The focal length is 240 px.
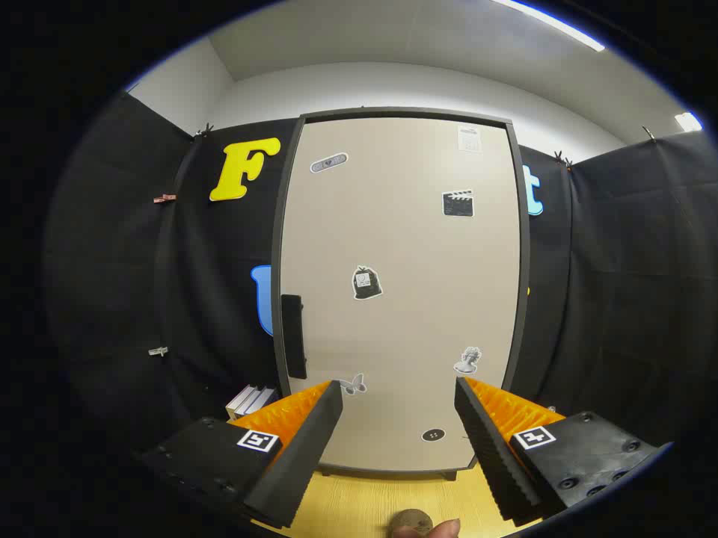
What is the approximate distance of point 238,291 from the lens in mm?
778

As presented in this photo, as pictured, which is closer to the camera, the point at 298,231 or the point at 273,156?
the point at 298,231

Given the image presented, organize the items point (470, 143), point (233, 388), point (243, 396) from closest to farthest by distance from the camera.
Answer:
1. point (470, 143)
2. point (243, 396)
3. point (233, 388)

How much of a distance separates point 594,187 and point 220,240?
155.9cm

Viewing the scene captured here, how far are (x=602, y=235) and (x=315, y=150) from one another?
109.1 centimetres

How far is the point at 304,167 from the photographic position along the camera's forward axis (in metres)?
0.38

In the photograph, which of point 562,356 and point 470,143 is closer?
point 470,143

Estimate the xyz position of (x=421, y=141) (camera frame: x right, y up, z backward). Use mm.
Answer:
(96, 251, -355)

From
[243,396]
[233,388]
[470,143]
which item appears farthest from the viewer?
[233,388]

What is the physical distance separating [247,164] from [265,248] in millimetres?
398

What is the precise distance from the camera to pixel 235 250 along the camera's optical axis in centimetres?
78.4

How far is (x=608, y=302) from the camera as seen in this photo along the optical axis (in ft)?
1.84

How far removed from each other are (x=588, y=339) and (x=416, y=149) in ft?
3.40

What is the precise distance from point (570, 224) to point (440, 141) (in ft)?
3.27

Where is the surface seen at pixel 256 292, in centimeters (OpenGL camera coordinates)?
(-34.8, -8.6, -77.7)

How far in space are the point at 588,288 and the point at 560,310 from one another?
200 mm

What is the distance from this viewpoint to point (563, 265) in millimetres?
840

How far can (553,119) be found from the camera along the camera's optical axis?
89.8 cm

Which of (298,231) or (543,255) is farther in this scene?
(543,255)

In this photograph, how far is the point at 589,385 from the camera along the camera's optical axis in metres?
0.53

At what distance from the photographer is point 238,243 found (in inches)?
30.92

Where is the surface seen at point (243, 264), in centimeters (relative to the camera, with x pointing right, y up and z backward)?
(-40.2, 2.0, -78.3)

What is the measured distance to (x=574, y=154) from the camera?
0.87m
